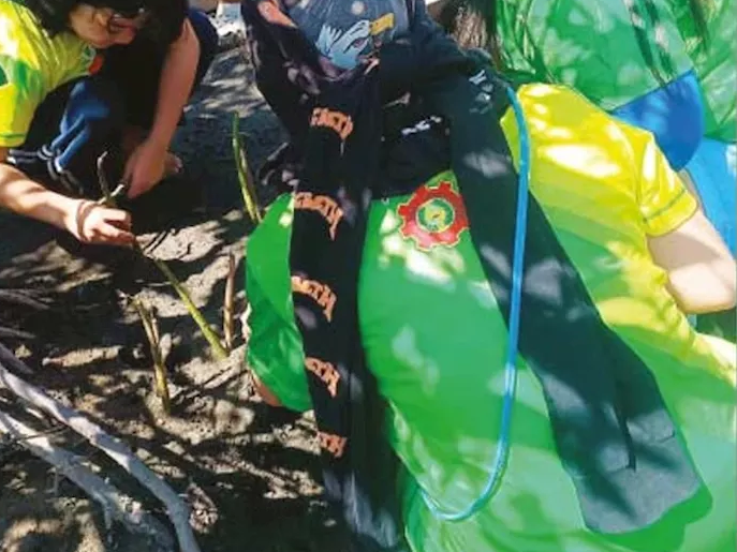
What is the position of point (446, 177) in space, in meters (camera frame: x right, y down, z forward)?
(0.09, -0.11, 1.50)

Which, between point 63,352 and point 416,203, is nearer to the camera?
point 416,203

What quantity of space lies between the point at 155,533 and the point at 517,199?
0.64 m

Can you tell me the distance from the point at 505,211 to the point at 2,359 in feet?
2.54

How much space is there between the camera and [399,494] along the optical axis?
1603 millimetres

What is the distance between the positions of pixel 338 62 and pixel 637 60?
401mm

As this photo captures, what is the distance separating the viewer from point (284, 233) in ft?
5.22

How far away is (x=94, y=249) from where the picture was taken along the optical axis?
1.76m

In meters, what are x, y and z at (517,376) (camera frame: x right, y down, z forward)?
(0.17, 0.11, 1.48)

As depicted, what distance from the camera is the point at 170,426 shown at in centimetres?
174

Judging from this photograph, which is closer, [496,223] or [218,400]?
[496,223]

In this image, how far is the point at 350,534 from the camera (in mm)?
1643

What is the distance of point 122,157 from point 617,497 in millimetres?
772

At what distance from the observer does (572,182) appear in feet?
4.78

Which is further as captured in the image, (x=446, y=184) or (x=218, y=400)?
(x=218, y=400)

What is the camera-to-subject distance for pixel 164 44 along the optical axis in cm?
171

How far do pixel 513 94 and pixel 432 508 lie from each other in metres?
0.50

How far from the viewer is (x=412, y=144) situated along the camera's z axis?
1494 mm

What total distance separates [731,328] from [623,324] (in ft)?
0.89

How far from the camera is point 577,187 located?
57.4 inches

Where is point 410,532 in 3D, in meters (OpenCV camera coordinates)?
(0.05, 0.31, 1.61)
